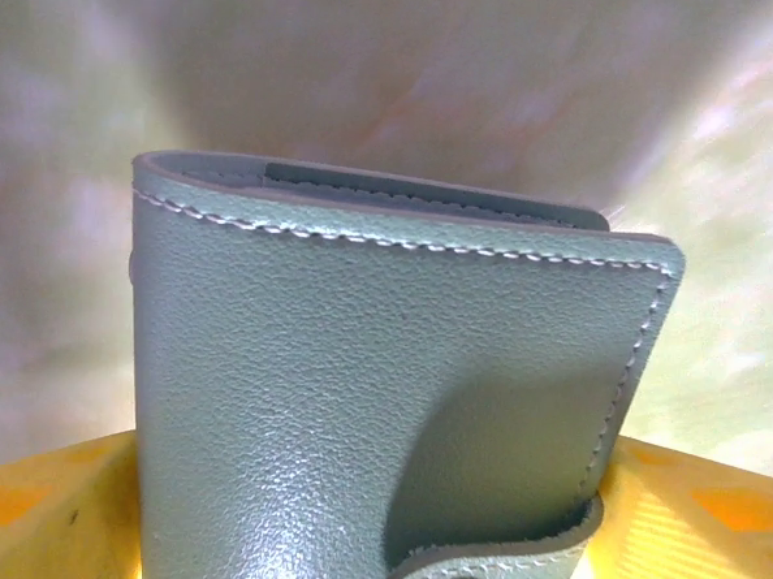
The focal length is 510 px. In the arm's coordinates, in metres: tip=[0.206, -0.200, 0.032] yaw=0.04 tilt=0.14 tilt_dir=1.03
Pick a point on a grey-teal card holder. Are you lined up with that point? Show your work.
Grey-teal card holder: pixel (384, 384)
Spot straight below the gripper: (365, 426)
Error right in the image ≈ 0.000 m
Error up in the image ≈ 0.028 m
Image right, in the arm's axes = (cos(yaw), sin(yaw)) = (cos(0.04), sin(0.04)) = (0.999, 0.040)
Image up, in the arm's axes = (-sin(yaw), cos(yaw)) = (-0.040, 0.999)
Move = error right * image right + error up * image up = 0.000 * (0.999, 0.040) + 0.028 * (-0.040, 0.999) = (-0.001, 0.028) m
New position = tip + move = (0.206, -0.200) + (-0.001, 0.028) = (0.205, -0.172) m
Length of the move = sqrt((-0.001)^2 + 0.028^2) = 0.028 m
Lined up (within 0.02 m)? 0.028 >= 0.02, so no
